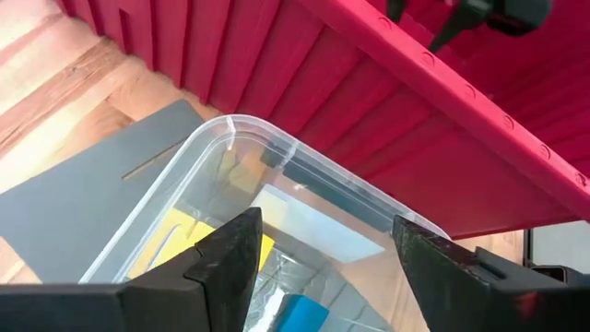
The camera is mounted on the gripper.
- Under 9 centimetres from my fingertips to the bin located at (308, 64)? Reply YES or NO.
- NO.
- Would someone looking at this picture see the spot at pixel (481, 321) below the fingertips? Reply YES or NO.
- YES.
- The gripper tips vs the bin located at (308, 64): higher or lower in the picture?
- Lower.
